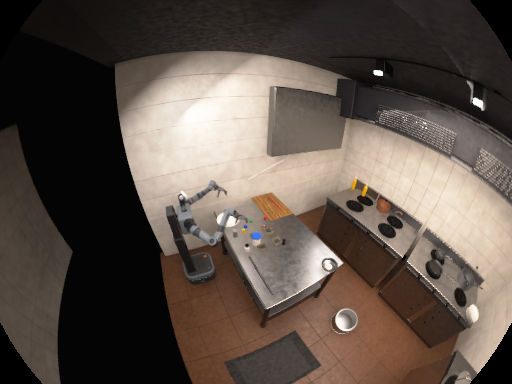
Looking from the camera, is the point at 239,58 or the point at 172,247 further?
the point at 172,247

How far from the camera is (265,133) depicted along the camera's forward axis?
2410mm

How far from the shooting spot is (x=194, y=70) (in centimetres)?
155.2

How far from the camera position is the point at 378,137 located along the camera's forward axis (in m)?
2.659

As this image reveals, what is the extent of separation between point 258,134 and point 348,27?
1838 millimetres

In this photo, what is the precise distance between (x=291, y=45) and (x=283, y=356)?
3.466 meters

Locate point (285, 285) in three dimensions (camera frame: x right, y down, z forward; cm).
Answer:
(28.0, 88.8, 146.4)

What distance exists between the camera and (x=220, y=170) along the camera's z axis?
2383 millimetres

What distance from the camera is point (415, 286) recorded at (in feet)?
4.439

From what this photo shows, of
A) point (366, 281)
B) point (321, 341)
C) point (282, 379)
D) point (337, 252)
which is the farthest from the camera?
point (337, 252)

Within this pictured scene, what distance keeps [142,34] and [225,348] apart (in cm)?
318.7

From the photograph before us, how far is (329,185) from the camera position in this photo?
3.818 m

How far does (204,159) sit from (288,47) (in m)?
1.717

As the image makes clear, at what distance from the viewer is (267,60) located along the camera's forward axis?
1.834 metres

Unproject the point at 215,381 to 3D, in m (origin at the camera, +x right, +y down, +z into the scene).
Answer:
(-0.465, 2.175, 1.077)

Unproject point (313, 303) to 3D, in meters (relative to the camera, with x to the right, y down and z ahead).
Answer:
(0.828, 1.606, 2.040)

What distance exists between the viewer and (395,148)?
2385 millimetres

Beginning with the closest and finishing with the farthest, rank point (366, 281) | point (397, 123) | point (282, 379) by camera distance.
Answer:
point (282, 379) → point (397, 123) → point (366, 281)

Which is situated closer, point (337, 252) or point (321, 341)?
point (321, 341)

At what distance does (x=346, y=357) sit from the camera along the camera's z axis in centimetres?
125.6

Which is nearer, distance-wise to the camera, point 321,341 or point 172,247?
point 321,341

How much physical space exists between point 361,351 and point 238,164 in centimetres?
323.0

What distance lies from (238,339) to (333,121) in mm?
3591
